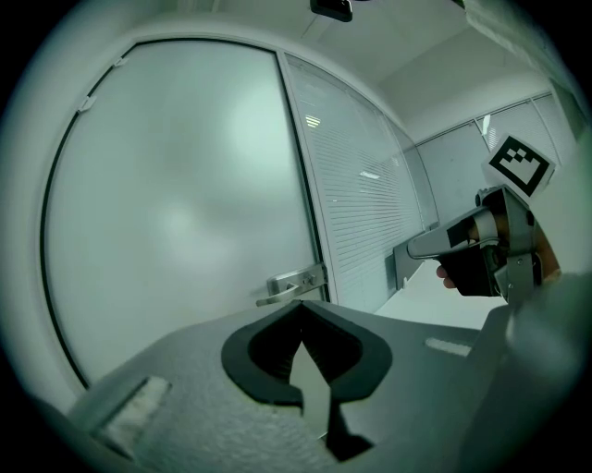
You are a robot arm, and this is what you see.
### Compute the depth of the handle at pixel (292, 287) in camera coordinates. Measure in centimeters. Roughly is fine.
Around 35 centimeters.

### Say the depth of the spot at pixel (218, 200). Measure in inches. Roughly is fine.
Around 12 inches.

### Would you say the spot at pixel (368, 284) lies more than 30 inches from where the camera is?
No.

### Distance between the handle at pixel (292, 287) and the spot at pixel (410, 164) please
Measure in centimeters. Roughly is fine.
Around 171 centimeters.

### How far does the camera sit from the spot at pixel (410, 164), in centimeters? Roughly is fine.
Around 117 centimeters.

